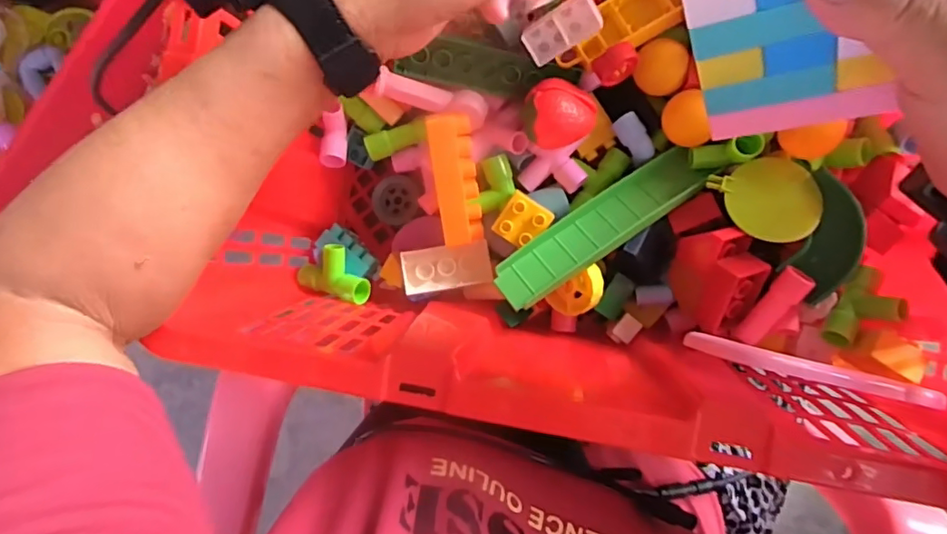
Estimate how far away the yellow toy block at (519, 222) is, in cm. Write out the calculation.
Opposite edges: (536, 201), (508, 243)
True size ~ 3.4 cm
Size in pixels = sqrt((536 - 508)**2 + (243 - 201)**2) = 50 px
Focal length ~ 550 px
Distance from the camera = focal length * true size / size in pixels = 550 * 3.4 / 50 = 37.4 cm
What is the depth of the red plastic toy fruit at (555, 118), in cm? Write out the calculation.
Opposite edges: (522, 114), (598, 114)
True size ~ 5.1 cm
Size in pixels = 598 - 522 = 76 px
Distance from the camera = focal length * true size / size in pixels = 550 * 5.1 / 76 = 36.9 cm
